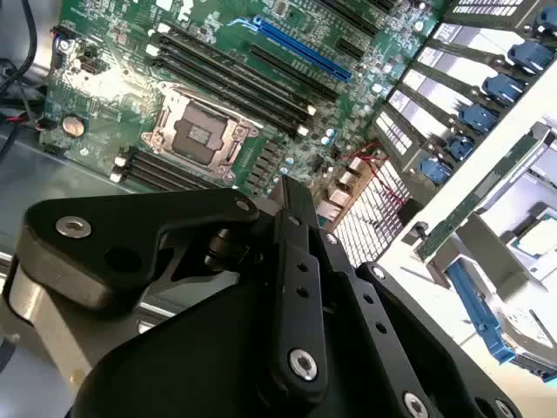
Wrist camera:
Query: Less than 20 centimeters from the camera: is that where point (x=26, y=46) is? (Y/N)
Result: N
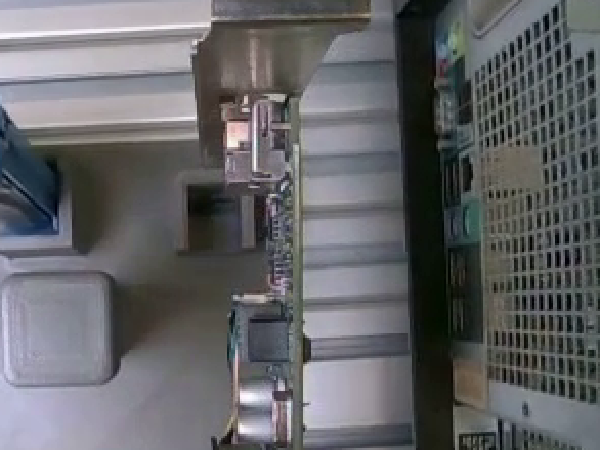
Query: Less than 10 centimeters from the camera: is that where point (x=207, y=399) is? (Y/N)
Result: N
